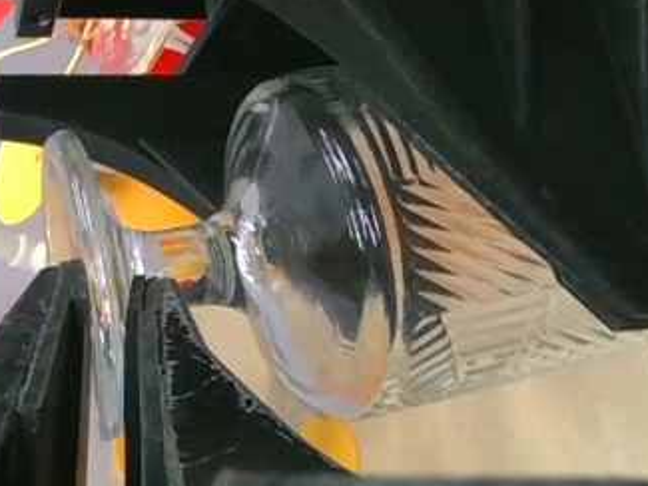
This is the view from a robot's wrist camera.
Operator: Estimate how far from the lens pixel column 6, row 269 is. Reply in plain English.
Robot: The depth is 86.5 cm.
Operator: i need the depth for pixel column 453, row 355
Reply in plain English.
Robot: Approximately 15.4 cm.
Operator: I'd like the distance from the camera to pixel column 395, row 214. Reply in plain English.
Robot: Roughly 14.5 cm from the viewpoint.
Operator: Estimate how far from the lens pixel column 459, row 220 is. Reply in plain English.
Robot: Close to 14.6 cm.
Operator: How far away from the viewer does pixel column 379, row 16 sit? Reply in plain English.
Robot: 12.7 cm, roughly.
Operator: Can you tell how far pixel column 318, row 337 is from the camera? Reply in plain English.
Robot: Roughly 16.1 cm.
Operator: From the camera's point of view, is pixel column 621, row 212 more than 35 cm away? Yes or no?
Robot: No
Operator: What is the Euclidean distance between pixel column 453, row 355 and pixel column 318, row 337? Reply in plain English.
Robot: approx 2.4 cm
